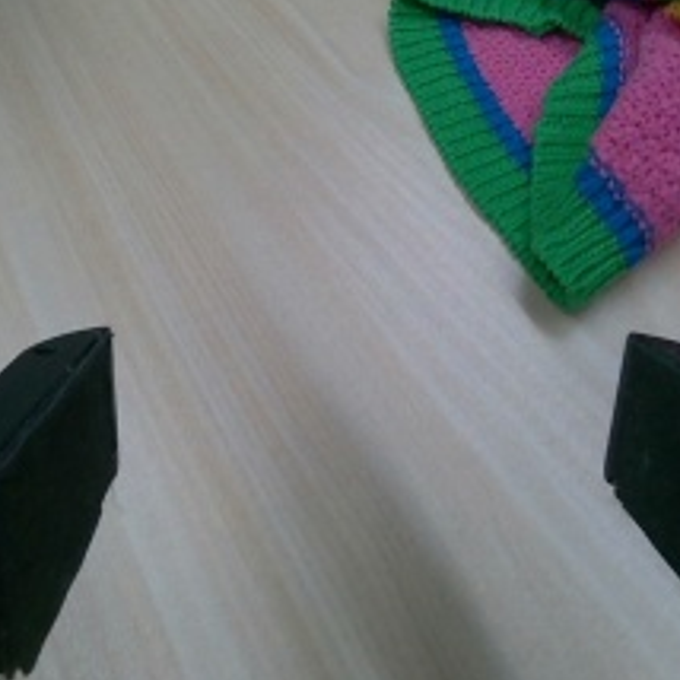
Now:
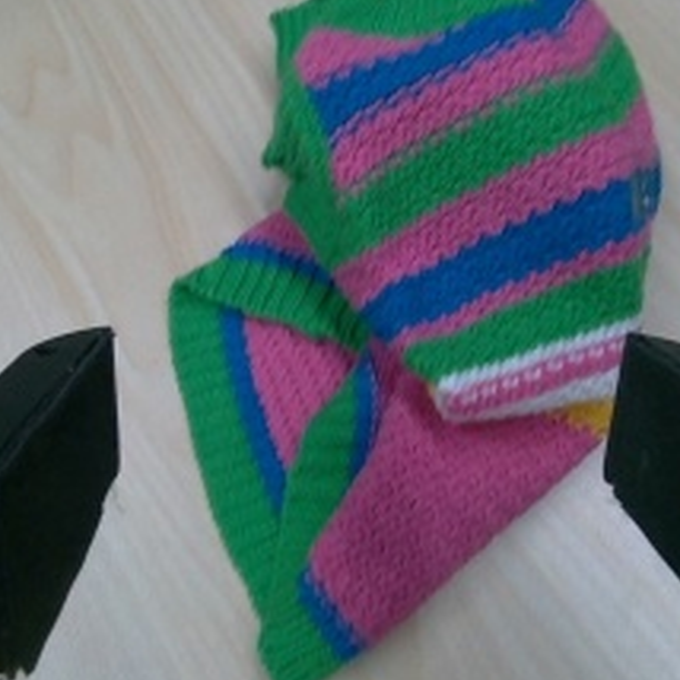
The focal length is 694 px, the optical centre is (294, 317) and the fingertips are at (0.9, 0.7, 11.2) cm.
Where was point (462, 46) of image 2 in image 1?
out of view
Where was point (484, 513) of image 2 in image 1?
out of view
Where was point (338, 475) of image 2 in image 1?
[587, 122]
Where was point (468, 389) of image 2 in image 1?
out of view
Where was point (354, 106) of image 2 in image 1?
out of view
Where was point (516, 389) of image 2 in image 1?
out of view
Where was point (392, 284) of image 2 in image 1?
out of view
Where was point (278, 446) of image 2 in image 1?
[514, 119]
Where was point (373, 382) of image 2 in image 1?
[618, 35]
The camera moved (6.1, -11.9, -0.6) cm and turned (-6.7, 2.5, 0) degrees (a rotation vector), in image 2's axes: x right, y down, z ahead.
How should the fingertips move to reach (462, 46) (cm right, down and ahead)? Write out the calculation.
Same point in image 1: out of view, so can't triangulate
Depth by eye ≈ 17.6 cm
Right of the camera = (x - centre x) * depth / focal length = (462 - 294) * 17.6 / 694 = 4.3 cm
Down from the camera = (y - centre y) * depth / focal length = (46 - 317) * 17.6 / 694 = -6.9 cm
From the fingertips = (right, down, depth) - fingertips = (4.3, -6.9, 17.6) - (0.9, 0.7, 11.2) = (3.4, -7.6, 6.4) cm
Would closing now pinch that exact spot? no
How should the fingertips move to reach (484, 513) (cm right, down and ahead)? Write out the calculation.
Same point in image 1: out of view, so can't triangulate
Depth by eye ≈ 17.5 cm
Right of the camera = (x - centre x) * depth / focal length = (484 - 294) * 17.5 / 694 = 4.8 cm
Down from the camera = (y - centre y) * depth / focal length = (513 - 317) * 17.5 / 694 = 4.9 cm
From the fingertips = (right, down, depth) - fingertips = (4.8, 4.9, 17.5) - (0.9, 0.7, 11.2) = (3.9, 4.2, 6.3) cm
Would closing now pinch that exact spot? no
